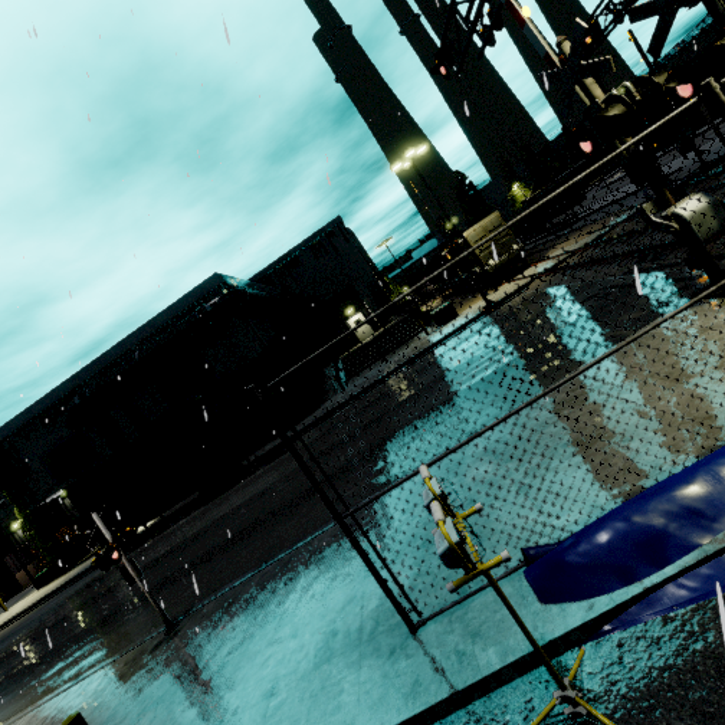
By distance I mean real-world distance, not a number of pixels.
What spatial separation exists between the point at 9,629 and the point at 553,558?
32450 mm

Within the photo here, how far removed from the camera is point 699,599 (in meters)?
3.72

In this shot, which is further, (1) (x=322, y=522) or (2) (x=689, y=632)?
(1) (x=322, y=522)

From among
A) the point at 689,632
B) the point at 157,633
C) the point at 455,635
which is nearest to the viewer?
the point at 689,632

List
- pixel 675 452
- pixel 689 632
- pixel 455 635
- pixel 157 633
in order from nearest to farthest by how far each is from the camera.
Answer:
pixel 689 632
pixel 455 635
pixel 675 452
pixel 157 633

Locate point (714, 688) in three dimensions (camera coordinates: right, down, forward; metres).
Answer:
(2.21, 2.05, 3.16)

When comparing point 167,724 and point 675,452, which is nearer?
point 675,452

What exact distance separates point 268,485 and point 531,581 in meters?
14.9

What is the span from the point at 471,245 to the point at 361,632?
27752mm

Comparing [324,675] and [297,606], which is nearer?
[324,675]

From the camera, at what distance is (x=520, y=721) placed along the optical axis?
367 centimetres

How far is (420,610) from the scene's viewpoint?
527 centimetres

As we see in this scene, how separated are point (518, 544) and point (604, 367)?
4.38 m

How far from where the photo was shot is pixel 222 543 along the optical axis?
46.7 ft

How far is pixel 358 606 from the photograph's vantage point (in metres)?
6.07

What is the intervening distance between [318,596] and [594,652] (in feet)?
13.6

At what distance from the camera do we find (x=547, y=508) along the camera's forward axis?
5.63 meters

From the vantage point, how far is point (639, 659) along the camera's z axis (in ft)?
11.8

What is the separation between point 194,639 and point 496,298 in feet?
71.4

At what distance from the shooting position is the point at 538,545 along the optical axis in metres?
4.85

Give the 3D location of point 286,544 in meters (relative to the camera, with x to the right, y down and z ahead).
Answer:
(-1.79, 4.16, 10.64)

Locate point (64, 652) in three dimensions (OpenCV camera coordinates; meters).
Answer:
(-9.11, 8.77, 13.67)

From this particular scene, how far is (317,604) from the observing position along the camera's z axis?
22.1 feet
